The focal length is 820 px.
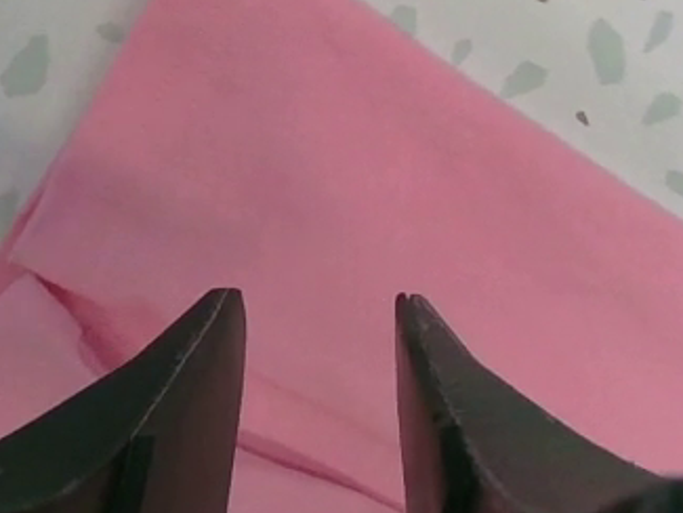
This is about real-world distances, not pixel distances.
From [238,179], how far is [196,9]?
0.155 feet

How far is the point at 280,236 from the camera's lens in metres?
0.234

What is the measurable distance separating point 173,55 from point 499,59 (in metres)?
0.095

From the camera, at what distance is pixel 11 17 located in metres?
0.202

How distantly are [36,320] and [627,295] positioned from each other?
18.1 centimetres

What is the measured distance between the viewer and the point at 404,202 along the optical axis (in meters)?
0.241

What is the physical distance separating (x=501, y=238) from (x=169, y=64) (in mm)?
112

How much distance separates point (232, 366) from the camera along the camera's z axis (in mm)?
131

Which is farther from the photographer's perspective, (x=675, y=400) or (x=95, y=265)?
(x=675, y=400)

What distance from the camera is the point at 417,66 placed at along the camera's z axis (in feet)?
0.762

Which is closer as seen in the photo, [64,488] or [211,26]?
[64,488]

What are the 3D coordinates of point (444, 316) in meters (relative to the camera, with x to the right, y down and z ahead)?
(0.032, 0.018, 0.253)

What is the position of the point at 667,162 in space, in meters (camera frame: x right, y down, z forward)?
(0.106, -0.031, 0.262)

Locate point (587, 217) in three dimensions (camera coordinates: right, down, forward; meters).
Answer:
(0.078, -0.013, 0.258)

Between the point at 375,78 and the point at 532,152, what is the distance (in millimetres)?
55

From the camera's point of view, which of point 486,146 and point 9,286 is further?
point 486,146

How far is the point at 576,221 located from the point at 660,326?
5.1 cm

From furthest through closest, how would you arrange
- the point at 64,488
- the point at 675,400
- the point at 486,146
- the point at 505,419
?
the point at 675,400 → the point at 486,146 → the point at 505,419 → the point at 64,488

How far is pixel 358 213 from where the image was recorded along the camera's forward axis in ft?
0.782

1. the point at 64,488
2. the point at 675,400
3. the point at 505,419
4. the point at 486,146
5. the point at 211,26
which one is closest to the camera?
the point at 64,488

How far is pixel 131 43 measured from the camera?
211mm

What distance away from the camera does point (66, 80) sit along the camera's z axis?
20.9cm

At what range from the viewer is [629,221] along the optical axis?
263 mm
